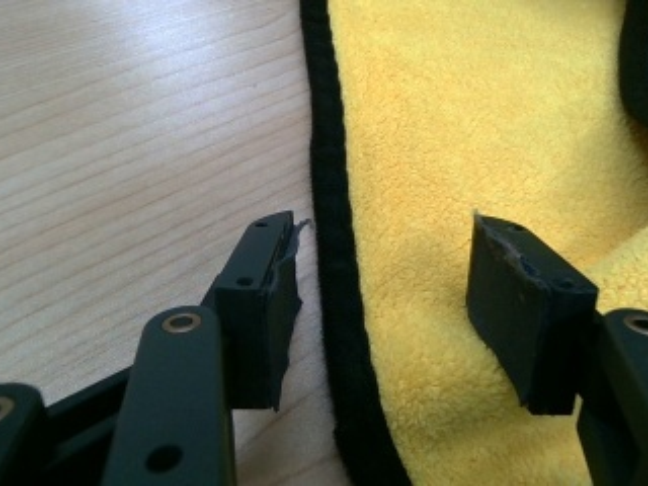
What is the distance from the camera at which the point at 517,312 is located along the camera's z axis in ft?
0.25

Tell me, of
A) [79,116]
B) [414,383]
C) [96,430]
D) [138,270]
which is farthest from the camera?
[79,116]

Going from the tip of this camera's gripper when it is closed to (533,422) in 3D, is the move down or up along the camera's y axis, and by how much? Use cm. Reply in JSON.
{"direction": "down", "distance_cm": 2.8}

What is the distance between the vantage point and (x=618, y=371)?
0.06 meters

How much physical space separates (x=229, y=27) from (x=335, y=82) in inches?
2.04

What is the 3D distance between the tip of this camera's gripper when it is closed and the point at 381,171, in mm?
28

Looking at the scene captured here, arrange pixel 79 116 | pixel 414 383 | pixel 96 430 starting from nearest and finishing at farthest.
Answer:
pixel 96 430
pixel 414 383
pixel 79 116

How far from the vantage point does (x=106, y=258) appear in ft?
0.38

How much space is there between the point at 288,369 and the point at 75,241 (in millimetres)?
65

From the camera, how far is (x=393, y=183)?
0.380ft

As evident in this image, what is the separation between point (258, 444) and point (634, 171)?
133 mm

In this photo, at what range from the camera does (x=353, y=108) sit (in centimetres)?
13.5

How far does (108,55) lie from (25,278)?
0.08 metres

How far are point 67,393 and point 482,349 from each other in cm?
9.0

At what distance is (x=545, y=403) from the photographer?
0.240ft

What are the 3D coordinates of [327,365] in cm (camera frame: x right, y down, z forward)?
(0.1, 2.5, 9.1)

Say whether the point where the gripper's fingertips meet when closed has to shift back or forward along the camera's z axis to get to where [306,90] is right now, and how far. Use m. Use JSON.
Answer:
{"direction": "forward", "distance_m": 0.035}

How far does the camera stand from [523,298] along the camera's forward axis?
0.246ft

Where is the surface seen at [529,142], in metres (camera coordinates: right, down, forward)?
(0.064, -0.031, 0.133)

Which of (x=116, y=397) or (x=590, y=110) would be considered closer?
(x=116, y=397)

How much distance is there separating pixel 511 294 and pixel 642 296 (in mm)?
44

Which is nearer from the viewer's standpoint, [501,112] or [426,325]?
[426,325]

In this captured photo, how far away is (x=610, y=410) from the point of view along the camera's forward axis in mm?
63

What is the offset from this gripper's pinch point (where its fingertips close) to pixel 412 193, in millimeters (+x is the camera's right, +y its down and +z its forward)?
(9, -20, 1)

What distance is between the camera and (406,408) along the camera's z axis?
84 millimetres

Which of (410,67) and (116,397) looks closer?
(116,397)

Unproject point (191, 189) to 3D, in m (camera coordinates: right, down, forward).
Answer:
(-0.038, -0.015, 0.126)
